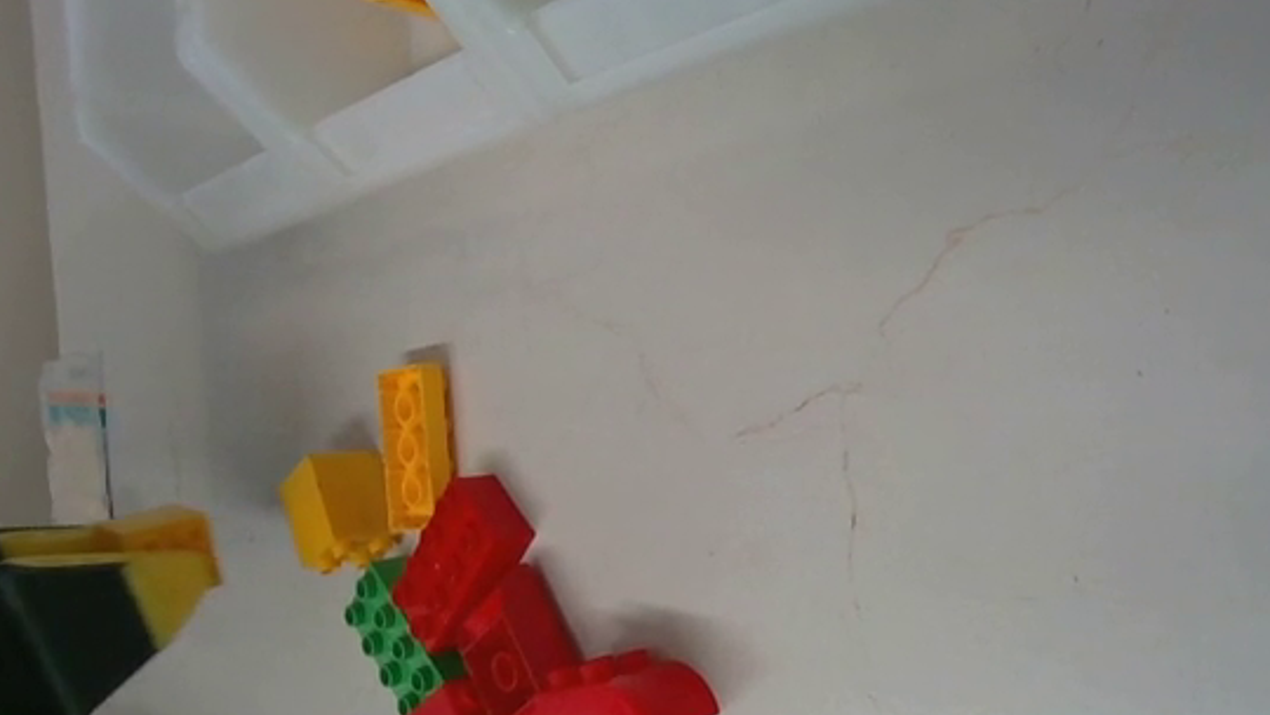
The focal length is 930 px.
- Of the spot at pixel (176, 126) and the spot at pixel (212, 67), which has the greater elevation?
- the spot at pixel (212, 67)
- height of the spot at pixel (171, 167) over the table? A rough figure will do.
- 5 cm
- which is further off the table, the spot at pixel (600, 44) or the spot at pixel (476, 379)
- the spot at pixel (600, 44)
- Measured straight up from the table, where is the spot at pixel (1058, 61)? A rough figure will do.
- 0 cm
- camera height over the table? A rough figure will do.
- 21 cm
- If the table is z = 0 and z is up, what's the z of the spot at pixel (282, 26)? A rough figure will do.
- 5 cm
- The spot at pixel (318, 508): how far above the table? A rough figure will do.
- 3 cm
